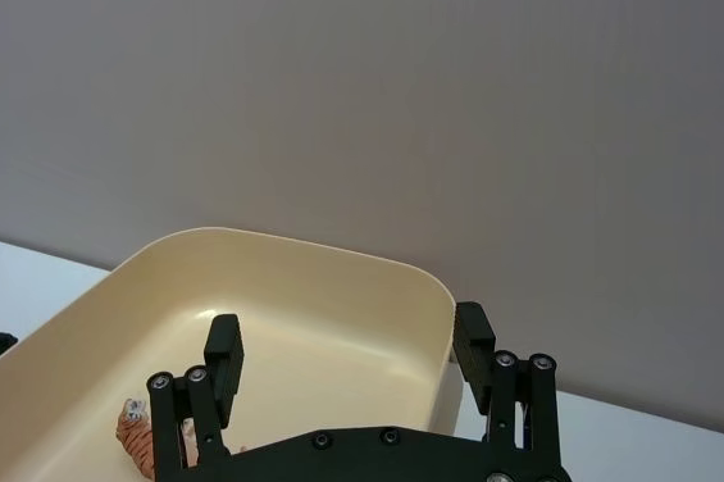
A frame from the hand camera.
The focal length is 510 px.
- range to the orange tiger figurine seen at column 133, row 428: 12.5 inches
